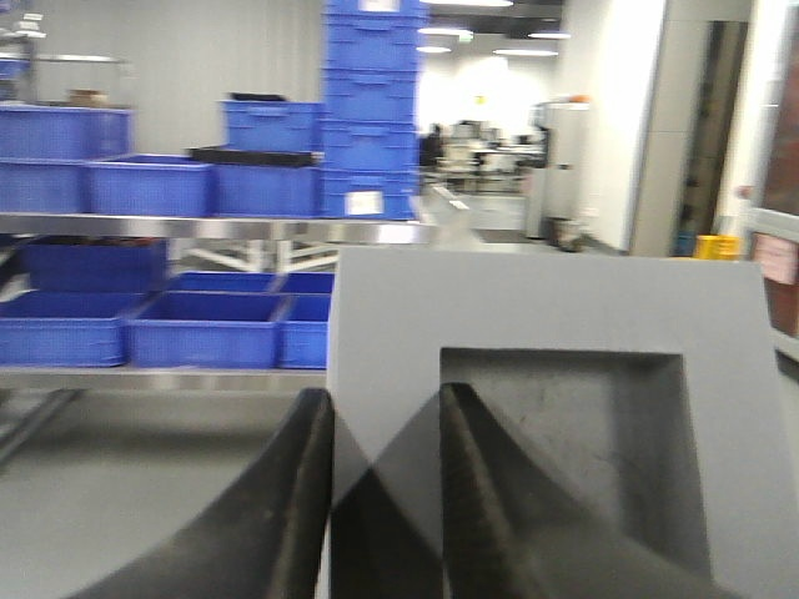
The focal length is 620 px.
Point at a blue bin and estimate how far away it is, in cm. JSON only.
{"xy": [184, 330], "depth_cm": 197.4}
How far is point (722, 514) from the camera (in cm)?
16.0
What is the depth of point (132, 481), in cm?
205.7
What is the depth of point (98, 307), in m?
2.221
